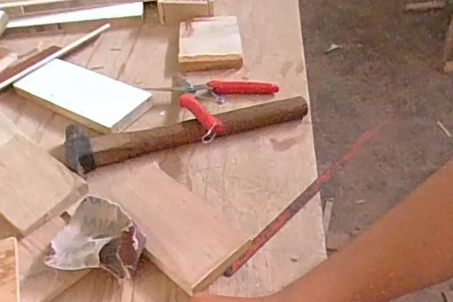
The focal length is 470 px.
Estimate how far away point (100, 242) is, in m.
0.45
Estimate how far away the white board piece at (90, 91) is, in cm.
66.9
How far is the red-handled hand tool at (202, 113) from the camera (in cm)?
63.2
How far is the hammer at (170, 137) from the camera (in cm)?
60.0
